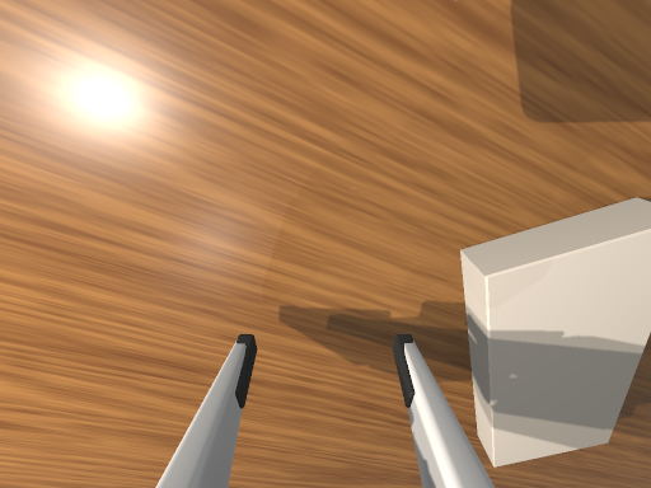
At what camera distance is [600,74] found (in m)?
0.099

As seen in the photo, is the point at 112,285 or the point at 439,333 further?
the point at 439,333

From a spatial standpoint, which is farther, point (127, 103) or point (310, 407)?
point (310, 407)

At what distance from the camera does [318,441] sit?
211 millimetres

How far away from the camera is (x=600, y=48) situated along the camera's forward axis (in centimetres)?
9.5

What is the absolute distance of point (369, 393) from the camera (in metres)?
0.184

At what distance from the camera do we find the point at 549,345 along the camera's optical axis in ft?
0.447

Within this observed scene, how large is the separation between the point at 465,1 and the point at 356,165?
0.195 feet

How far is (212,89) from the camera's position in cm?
9.4

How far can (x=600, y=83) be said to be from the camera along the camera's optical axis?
3.96 inches

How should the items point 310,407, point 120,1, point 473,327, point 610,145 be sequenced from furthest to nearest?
point 310,407
point 473,327
point 610,145
point 120,1

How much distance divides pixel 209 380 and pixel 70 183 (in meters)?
0.126

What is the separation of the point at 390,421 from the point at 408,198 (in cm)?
17.1

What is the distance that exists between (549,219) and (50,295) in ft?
0.772

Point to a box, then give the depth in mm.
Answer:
(557, 329), 131 mm

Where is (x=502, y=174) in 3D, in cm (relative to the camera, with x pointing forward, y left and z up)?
(11.5, -7.4, 2.9)

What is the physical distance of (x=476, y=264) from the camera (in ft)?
0.394

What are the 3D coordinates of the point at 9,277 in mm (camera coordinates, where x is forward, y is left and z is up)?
(125, 142, -15)
